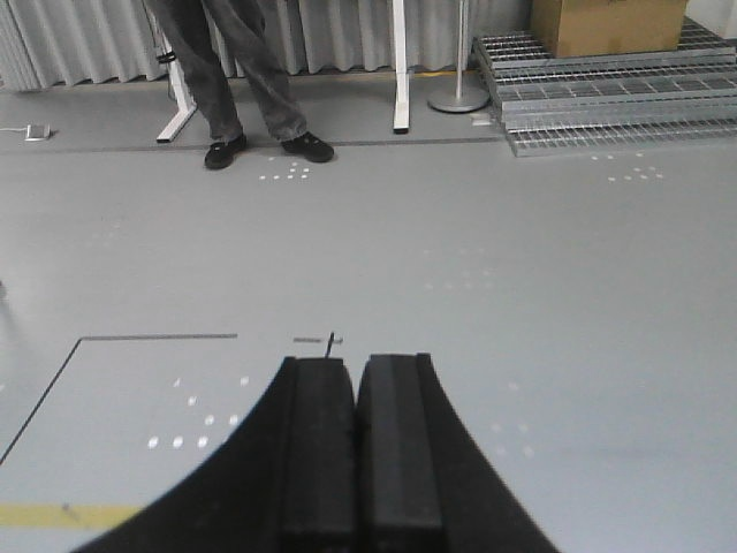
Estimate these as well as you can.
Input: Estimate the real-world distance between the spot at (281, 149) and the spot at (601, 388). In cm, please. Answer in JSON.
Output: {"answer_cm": 155.4}
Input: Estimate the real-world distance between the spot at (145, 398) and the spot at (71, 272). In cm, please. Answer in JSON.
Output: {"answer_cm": 63.3}
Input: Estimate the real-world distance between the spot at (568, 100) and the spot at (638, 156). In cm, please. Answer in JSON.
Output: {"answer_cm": 33.4}
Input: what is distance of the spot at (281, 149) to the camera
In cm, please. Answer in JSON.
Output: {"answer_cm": 232.8}
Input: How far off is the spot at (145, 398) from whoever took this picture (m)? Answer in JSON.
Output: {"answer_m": 1.300}
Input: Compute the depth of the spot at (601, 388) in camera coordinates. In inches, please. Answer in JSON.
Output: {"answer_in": 48.1}
